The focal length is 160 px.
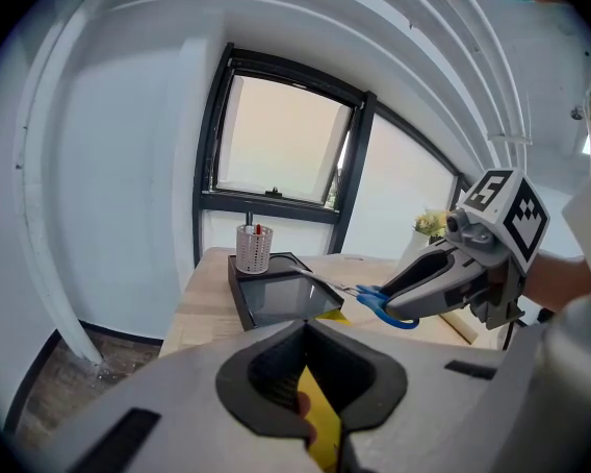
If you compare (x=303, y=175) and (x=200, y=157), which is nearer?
(x=200, y=157)

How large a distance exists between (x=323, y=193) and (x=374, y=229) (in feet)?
1.73

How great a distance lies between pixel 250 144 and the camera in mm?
914

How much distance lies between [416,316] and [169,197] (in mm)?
742

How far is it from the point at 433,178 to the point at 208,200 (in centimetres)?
203.3

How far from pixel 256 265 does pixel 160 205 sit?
0.49m

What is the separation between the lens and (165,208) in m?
0.51

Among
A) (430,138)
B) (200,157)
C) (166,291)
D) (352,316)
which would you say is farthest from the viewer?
(430,138)

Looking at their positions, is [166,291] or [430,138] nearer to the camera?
[166,291]

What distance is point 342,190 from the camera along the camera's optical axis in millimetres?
1009

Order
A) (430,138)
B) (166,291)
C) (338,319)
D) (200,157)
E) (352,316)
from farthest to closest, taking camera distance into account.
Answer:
(430,138)
(200,157)
(166,291)
(352,316)
(338,319)

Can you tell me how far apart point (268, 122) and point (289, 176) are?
0.38 metres

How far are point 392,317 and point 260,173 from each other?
106.9cm

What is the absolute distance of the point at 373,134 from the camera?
3.162 feet

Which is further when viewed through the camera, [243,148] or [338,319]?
[243,148]

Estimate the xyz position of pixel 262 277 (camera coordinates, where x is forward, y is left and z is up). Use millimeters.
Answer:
(370, 80, -99)

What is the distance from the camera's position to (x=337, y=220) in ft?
3.51

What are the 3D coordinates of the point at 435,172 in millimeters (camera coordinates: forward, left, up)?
(1263, -1470, 702)

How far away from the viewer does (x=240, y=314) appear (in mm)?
299

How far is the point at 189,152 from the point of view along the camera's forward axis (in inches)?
23.65

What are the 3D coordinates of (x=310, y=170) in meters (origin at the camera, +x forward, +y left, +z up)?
(1.080, -0.105, 0.475)

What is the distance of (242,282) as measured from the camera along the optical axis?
342 millimetres

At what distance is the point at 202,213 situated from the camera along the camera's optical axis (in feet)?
2.73
